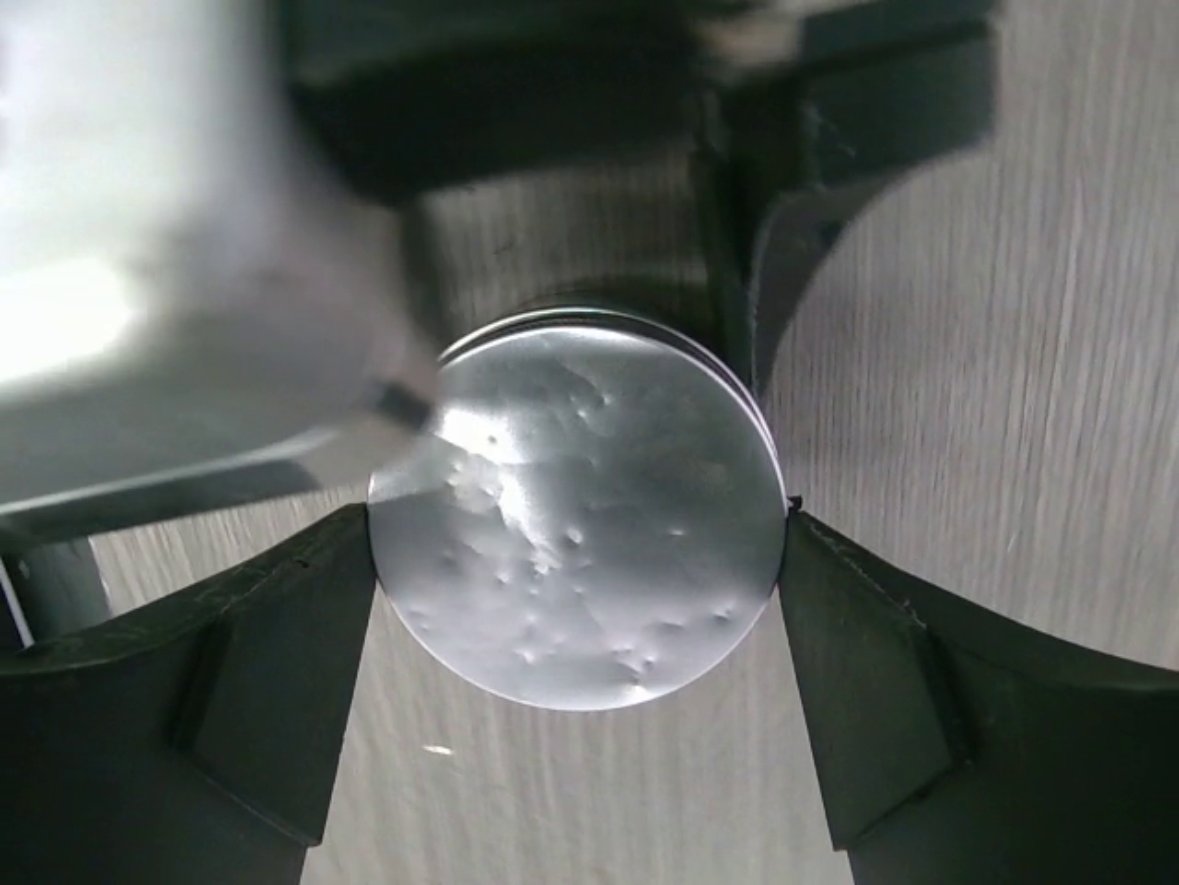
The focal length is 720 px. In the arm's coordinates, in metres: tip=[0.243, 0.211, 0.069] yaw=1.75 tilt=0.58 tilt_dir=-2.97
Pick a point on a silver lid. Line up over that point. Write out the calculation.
Silver lid: at (579, 533)
Going straight down, the gripper lands at: (578, 529)
Offset right in the image ≈ 0.000 m
Offset up in the image ≈ 0.003 m
Image right, in the arm's axes = (cos(yaw), sin(yaw)) = (cos(1.75), sin(1.75)) = (-0.178, 0.984)
Image up, in the arm's axes = (-sin(yaw), cos(yaw)) = (-0.984, -0.178)
Move = offset right * image right + offset up * image up = 0.000 * (-0.178, 0.984) + 0.003 * (-0.984, -0.178) = (-0.003, -0.001) m
Target = tip + move = (0.243, 0.211) + (-0.003, -0.001) = (0.240, 0.210) m
Distance to move = sqrt((-0.003)^2 + (-0.001)^2) = 0.003 m
Lined up before the move (within 0.02 m)? 0.003 < 0.02, so yes
